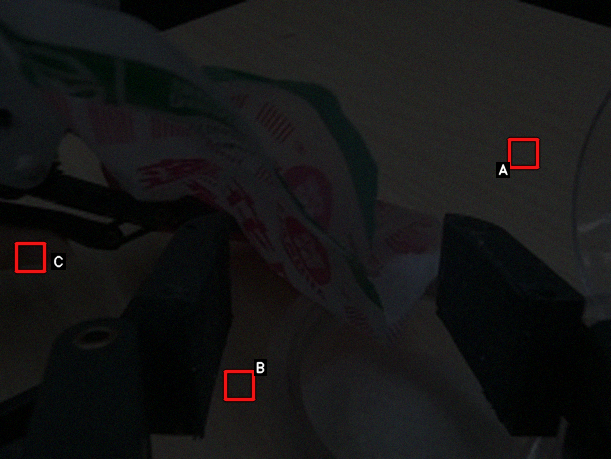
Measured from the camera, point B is 230 mm away.
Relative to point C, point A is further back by 156 mm.
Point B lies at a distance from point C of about 107 mm.
